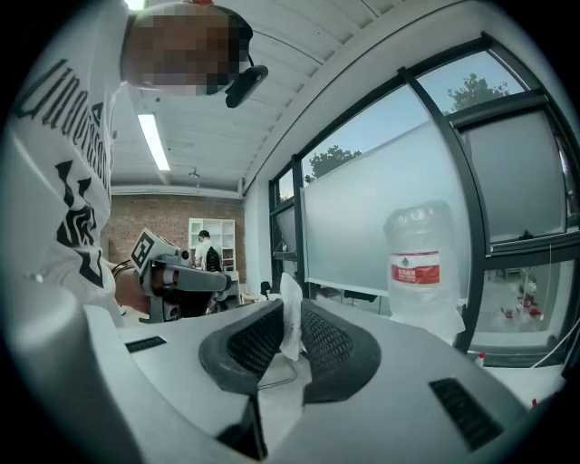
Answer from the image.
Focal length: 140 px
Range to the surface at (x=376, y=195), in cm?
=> Approx. 101.7 cm.
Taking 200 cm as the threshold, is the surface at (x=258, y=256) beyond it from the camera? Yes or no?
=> Yes.
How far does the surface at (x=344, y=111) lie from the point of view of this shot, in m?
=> Approx. 1.159 m.
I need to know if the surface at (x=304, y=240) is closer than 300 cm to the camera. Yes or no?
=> Yes.
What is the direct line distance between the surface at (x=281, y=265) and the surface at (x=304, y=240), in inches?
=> Approx. 37.9 in.
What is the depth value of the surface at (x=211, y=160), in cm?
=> Approx. 224.1 cm.
